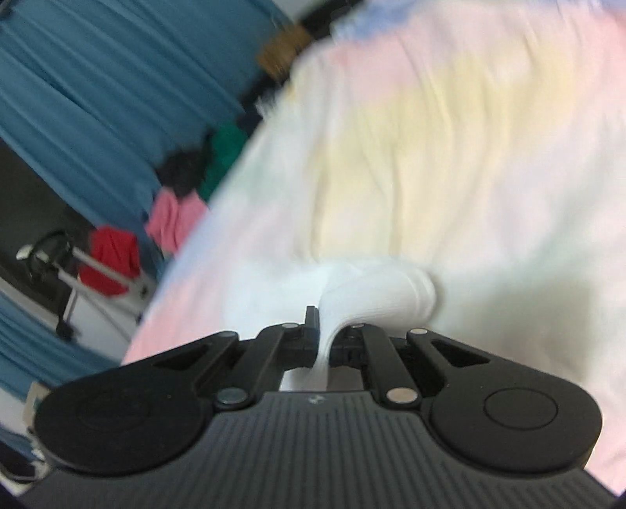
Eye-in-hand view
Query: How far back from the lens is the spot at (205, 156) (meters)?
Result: 1.233 meters.
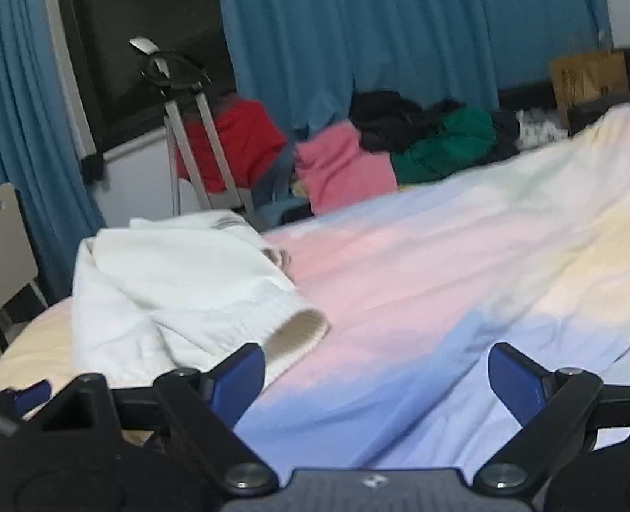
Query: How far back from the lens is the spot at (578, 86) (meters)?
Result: 1.350 meters.
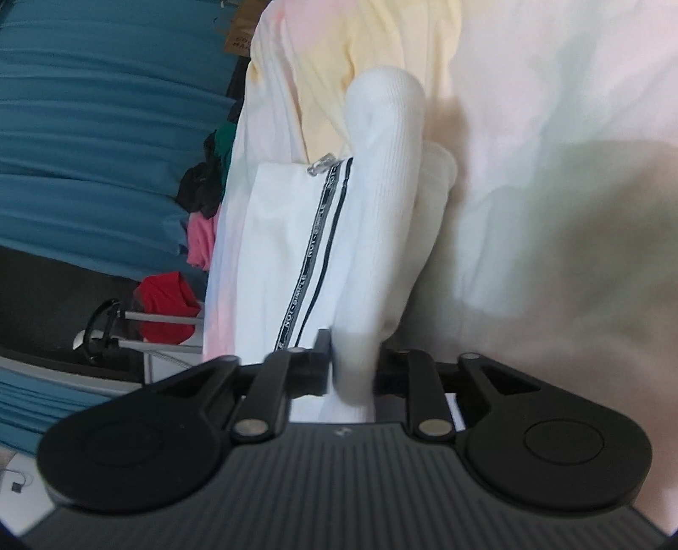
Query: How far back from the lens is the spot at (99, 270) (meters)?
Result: 1.284 meters.
